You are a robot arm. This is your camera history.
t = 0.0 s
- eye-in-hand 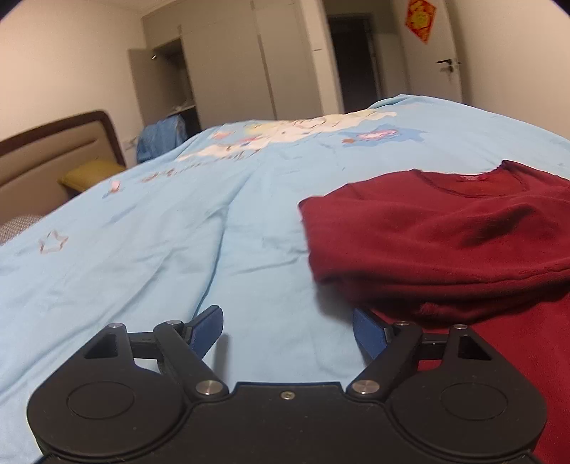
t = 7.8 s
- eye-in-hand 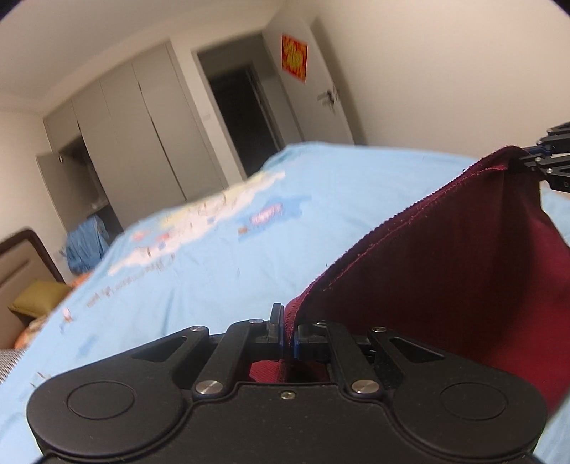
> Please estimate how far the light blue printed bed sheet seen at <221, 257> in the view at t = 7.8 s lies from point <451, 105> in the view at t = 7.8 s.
1751 mm
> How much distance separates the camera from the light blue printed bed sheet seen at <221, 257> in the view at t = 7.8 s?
711 mm
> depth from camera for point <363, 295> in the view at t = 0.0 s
153 mm
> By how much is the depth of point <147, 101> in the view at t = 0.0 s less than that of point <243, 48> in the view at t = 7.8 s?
745 mm
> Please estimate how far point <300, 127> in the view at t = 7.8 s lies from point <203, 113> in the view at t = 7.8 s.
1116 mm
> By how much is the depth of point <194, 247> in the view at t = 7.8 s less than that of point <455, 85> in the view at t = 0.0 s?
690 mm
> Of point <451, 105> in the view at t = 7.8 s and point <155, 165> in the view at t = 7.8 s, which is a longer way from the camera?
Point <155, 165> in the view at t = 7.8 s
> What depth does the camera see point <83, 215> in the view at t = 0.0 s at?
553 mm
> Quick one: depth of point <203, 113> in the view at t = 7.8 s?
2551 mm
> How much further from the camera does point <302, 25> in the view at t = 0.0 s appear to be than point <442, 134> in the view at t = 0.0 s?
1498 mm
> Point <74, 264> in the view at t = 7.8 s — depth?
2059 mm
